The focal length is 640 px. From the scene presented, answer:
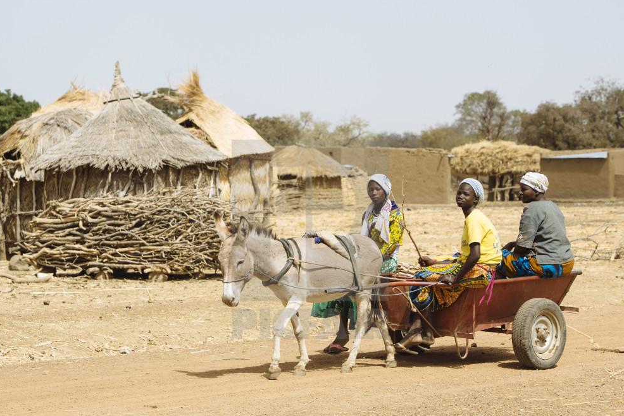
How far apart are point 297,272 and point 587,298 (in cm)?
659

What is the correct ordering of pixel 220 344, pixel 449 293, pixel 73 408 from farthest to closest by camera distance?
pixel 220 344 > pixel 449 293 > pixel 73 408

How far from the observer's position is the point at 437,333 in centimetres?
606

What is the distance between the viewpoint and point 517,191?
38.2 m

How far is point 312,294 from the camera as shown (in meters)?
5.75

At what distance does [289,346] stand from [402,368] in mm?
1772

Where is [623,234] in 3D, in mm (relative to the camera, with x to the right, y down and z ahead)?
(8791, 742, 18142)

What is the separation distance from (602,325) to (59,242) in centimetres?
931

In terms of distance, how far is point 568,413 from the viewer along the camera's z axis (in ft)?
15.0

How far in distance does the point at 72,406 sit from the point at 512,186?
109 ft

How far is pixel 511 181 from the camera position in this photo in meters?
39.8

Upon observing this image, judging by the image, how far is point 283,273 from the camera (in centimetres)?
553

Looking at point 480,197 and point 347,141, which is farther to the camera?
point 347,141

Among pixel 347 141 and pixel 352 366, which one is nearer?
pixel 352 366

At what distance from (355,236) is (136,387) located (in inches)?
94.6

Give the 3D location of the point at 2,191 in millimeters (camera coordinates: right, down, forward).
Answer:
(-7578, -395, 15704)

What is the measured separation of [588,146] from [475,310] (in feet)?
155

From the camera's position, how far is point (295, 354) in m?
6.96

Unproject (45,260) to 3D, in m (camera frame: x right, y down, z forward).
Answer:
(-5.02, 1.00, 12.08)

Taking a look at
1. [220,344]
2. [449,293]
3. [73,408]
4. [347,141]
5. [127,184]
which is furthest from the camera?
[347,141]

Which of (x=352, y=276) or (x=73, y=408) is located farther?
(x=352, y=276)

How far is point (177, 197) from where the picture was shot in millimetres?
12331

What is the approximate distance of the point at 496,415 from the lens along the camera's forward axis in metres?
4.53
